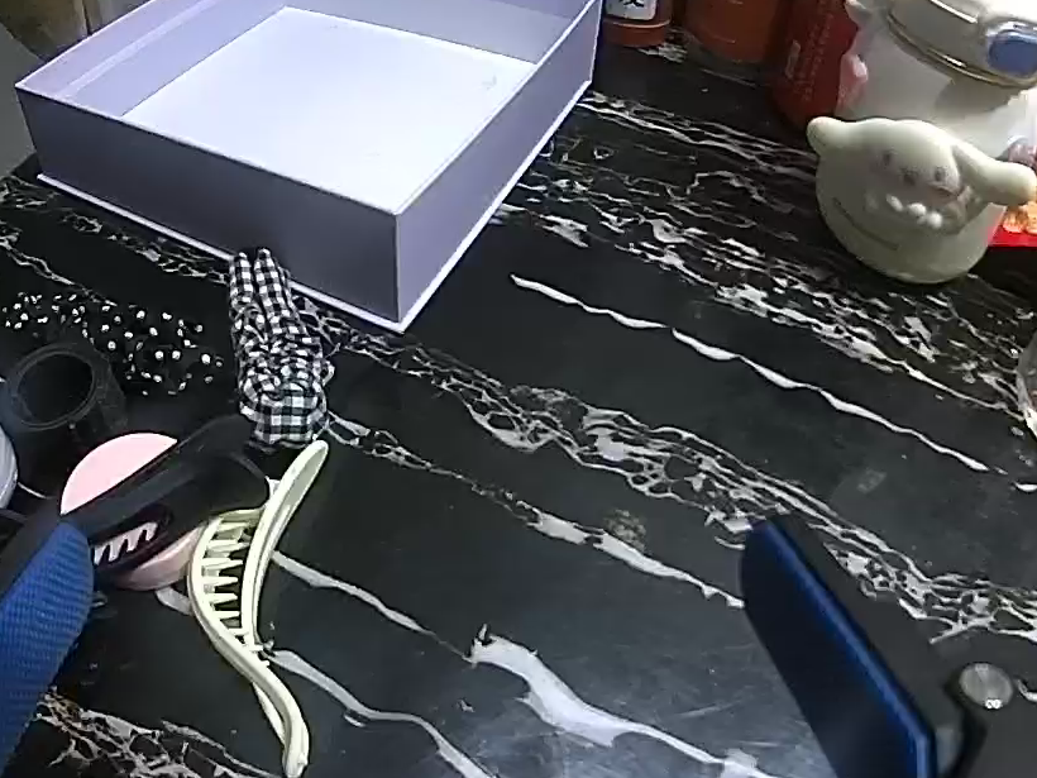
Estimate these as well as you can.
Grasp planning: width of the black-and-white gingham fabric bow?
A: 1.7 centimeters
B: 3.1 centimeters
Answer: B
i need the depth for the black-and-white gingham fabric bow
A: 51.3 centimeters
B: 101.3 centimeters
C: 26.0 centimeters
D: 200.1 centimeters
Answer: C
Judging from the image, how far is the pale lilac cardboard box at (340, 99) from the black-and-white gingham fabric bow at (283, 367)?
A: 21.1 centimeters
B: 33.4 centimeters
C: 52.8 centimeters
D: 83.6 centimeters
Answer: A
If I'm looking through this camera, how far away is the pale lilac cardboard box?
A: 21.5 centimeters
B: 42.3 centimeters
Answer: B
